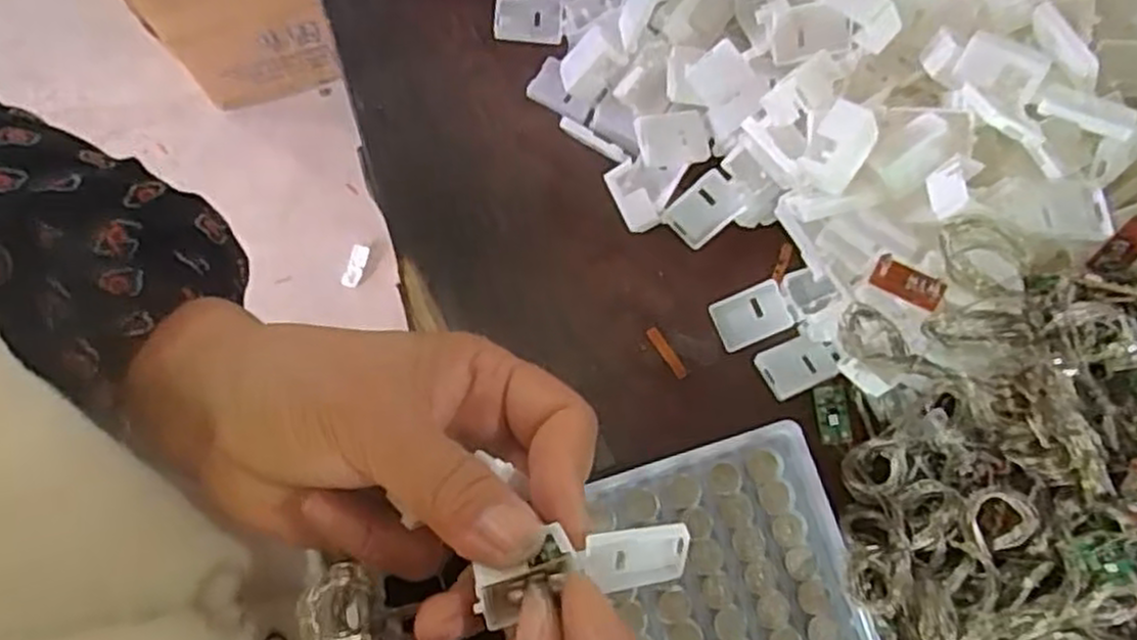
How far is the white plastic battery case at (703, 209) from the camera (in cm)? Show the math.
Edge pixels: (680, 237), (737, 185)
Real size ≈ 2.9 cm
Size in pixels = √((737 − 680)² + (237 − 185)²) = 77 px
Focal length ≈ 800 px
Depth = focal length × real size / size in pixels = 800 × 2.9 / 77 = 30.1 cm
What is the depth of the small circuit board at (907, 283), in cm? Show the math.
Edge pixels: (874, 266), (941, 300)
Real size ≈ 2.3 cm
Size in pixels = √((941 − 874)² + (300 − 266)²) = 75 px
Depth = focal length × real size / size in pixels = 800 × 2.3 / 75 = 24.5 cm
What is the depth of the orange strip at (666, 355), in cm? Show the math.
Edge pixels: (648, 328), (685, 377)
Real size ≈ 2.3 cm
Size in pixels = √((685 − 648)² + (377 − 328)²) = 61 px
Depth = focal length × real size / size in pixels = 800 × 2.3 / 61 = 30.2 cm
